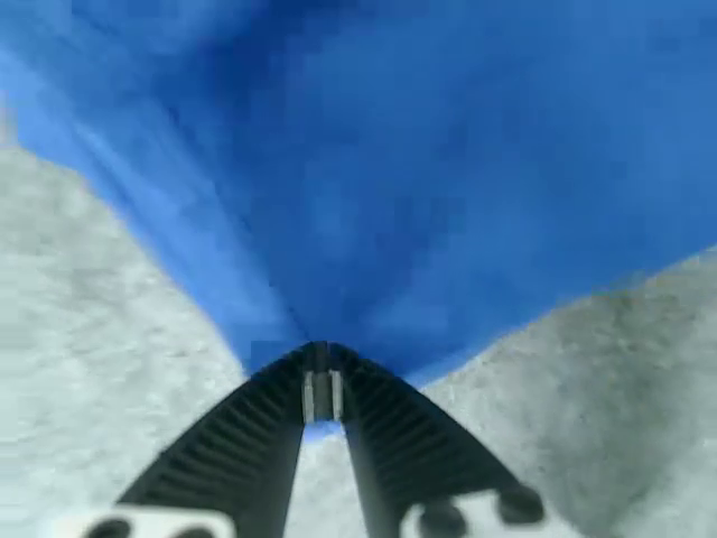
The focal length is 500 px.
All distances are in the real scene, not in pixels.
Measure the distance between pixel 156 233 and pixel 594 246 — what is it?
0.419ft

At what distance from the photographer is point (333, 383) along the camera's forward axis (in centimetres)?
11.8

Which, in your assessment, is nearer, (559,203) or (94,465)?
(559,203)

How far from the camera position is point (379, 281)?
5.83 inches

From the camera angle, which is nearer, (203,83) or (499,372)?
(203,83)

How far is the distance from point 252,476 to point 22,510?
0.175 m

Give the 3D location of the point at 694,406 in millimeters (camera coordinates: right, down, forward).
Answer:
(129, 52, 193)

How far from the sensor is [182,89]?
0.137 m

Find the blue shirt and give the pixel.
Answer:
[448, 203]

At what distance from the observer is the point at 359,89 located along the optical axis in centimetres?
13.9

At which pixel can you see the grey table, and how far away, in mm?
(101, 303), 164 mm

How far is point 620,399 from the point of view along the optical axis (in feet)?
0.627

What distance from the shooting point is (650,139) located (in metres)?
0.145

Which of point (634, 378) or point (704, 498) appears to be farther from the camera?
point (704, 498)

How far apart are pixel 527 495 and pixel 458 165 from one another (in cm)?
9.4

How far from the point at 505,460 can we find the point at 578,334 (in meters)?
0.060

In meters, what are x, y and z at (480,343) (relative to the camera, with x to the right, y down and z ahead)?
(0.037, 0.022, 0.153)

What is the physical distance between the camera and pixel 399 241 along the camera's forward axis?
14.6cm

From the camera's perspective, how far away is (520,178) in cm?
14.6
